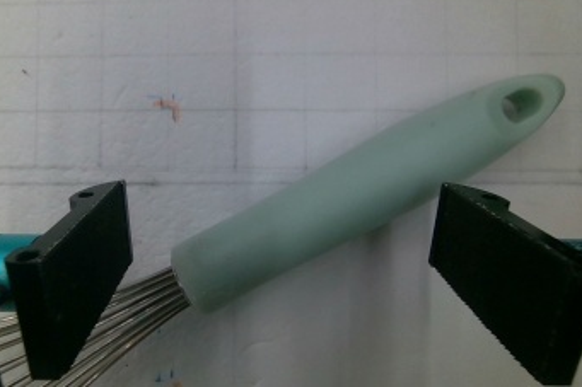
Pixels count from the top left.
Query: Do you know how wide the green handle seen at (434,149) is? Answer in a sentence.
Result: The physical width of the green handle seen at (434,149) comes out to 2.3cm.
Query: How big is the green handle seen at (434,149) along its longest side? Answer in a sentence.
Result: The estimated length of the green handle seen at (434,149) is 13.2cm.
